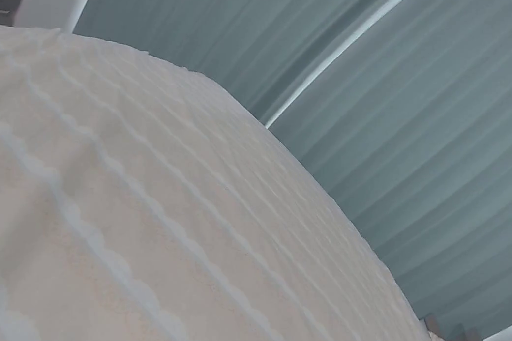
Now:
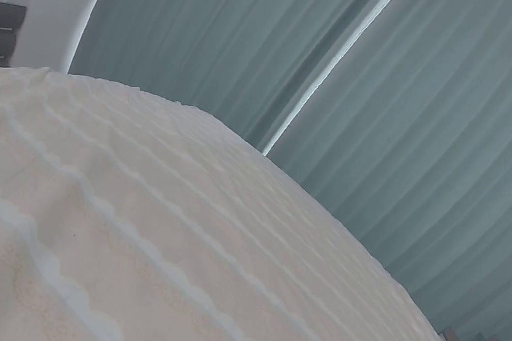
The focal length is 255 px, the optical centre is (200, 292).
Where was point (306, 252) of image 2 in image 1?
[294, 223]
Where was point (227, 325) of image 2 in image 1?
[216, 274]
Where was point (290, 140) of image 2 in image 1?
[294, 115]
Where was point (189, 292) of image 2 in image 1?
[185, 243]
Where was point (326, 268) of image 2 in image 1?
[312, 239]
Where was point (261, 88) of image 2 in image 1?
[270, 60]
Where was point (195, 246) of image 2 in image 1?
[193, 206]
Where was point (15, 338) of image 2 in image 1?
[45, 266]
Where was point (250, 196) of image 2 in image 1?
[247, 167]
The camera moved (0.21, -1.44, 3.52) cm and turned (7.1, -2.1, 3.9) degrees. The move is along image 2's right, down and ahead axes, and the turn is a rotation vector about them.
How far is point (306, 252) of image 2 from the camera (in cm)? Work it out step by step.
Same point in image 1: (294, 223)
Lens distortion: too large to triangulate
Depth by eye ≈ 39.9 cm
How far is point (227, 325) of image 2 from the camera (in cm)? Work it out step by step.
Same point in image 1: (216, 274)
Lens distortion: small
Corrected for the turn = (216, 274) rotated by (-7.1, 2.1, -3.9) degrees = (225, 304)
Parallax in y = 304 − 325 = -21 px
Pixels from centre = 304 − 292 = 12 px
Depth = (focal length × move down − pixels from centre × move ahead) ÷ parallax = (255 × (-1.44) − 12 × 3.52) ÷ (-21) = (-367.2 − 42.24) ÷ (-21) = -409.44 ÷ (-21) = 19.5 cm
